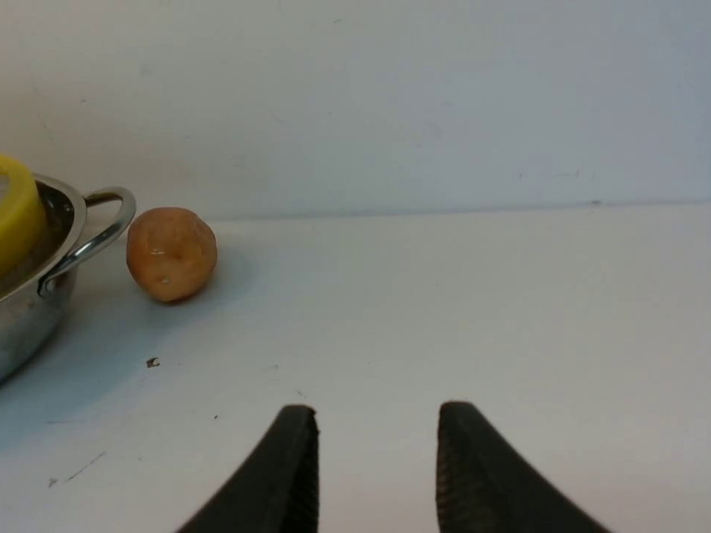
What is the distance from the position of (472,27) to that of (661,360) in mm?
276

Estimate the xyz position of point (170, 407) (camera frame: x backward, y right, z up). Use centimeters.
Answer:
(-38.8, -10.7, -8.2)

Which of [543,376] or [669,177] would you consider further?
[669,177]

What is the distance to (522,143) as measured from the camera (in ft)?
1.809

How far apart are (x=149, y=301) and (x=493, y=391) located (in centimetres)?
26.1

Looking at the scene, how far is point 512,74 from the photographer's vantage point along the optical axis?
522mm

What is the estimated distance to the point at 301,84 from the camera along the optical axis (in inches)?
21.27

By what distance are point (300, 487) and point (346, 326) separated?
354 millimetres

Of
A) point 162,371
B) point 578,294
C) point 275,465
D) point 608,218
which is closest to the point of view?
point 275,465

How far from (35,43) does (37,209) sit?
0.180 metres

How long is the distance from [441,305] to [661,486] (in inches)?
7.29

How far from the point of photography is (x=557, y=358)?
0.400 metres

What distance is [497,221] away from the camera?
0.562 metres

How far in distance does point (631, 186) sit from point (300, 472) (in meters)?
0.537

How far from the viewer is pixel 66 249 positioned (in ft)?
1.346

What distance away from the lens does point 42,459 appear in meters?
0.360

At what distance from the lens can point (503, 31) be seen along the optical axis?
507mm

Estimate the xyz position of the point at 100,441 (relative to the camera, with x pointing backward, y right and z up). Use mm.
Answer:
(-369, -140, -96)

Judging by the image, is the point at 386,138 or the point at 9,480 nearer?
the point at 9,480

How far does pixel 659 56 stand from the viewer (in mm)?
507

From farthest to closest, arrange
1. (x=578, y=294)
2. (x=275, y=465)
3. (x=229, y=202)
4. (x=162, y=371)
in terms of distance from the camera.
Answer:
(x=229, y=202)
(x=578, y=294)
(x=162, y=371)
(x=275, y=465)

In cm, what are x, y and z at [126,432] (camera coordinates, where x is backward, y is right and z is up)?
(-37.3, -12.8, -9.3)

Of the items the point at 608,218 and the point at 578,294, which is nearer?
the point at 578,294
